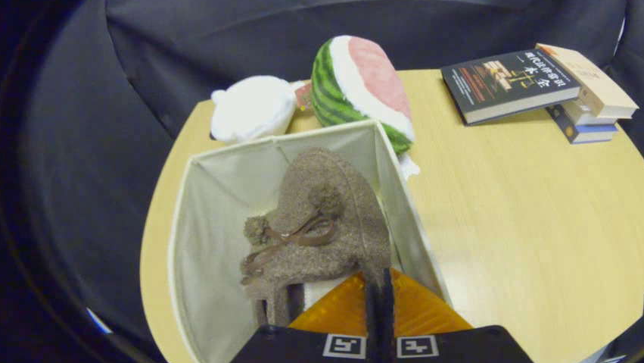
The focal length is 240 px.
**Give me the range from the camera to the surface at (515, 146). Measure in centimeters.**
About 32.7 cm

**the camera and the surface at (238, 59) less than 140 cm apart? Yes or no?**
Yes

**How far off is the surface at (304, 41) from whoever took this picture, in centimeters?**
About 55.8 cm

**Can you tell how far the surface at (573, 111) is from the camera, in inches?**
About 10.1 in

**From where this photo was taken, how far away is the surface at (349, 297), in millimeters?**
About 112 mm

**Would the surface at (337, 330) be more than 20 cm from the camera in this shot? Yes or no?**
No

